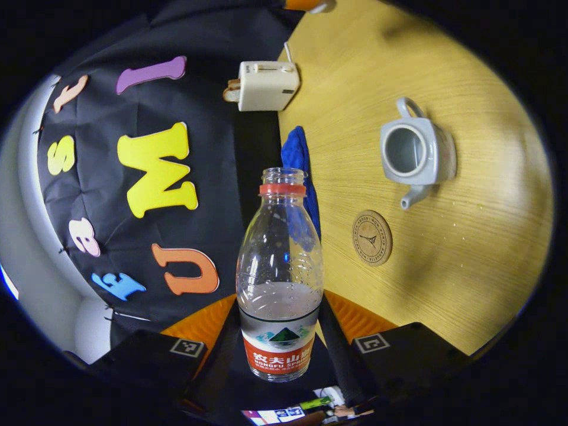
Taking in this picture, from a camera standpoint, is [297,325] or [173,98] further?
[173,98]

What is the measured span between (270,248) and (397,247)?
0.198 meters

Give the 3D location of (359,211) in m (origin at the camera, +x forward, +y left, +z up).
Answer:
(0.295, -0.126, 0.003)

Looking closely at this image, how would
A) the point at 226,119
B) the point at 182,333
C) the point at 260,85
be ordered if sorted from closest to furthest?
the point at 182,333 < the point at 260,85 < the point at 226,119

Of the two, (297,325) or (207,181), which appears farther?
(207,181)

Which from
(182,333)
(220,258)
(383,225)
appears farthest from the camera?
(220,258)

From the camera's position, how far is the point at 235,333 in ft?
0.321

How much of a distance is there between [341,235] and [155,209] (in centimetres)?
61.7

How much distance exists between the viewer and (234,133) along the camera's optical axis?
0.554 meters

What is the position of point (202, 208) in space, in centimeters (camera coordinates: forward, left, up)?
(59.9, 28.1, 1.8)

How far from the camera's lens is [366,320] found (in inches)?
3.41

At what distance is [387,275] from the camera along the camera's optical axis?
0.234m

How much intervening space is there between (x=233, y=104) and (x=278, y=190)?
1.968ft

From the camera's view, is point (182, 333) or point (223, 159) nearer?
point (182, 333)

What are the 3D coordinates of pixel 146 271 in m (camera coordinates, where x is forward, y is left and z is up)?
(0.626, 0.606, -0.294)

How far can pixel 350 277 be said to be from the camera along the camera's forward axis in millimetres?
337

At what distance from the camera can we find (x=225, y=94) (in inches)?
18.50

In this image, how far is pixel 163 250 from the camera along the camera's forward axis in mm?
617

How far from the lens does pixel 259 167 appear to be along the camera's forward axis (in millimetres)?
611

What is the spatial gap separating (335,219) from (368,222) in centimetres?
10.5

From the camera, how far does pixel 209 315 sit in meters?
0.097

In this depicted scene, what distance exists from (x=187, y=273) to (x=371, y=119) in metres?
0.809

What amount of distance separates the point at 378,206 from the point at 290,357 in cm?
23.8
